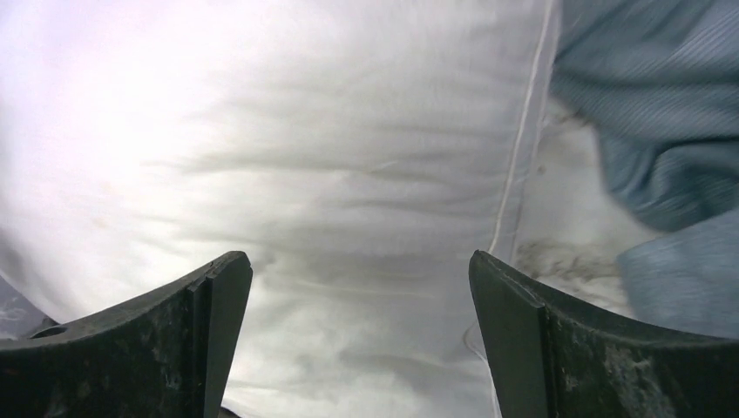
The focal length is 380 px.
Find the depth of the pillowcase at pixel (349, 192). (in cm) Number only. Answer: 17.4
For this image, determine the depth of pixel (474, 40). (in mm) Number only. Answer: 172
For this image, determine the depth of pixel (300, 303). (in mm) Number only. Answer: 185
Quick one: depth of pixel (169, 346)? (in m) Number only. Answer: 0.091
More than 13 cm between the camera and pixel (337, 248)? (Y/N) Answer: Y.
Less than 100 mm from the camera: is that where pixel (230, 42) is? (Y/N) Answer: N.
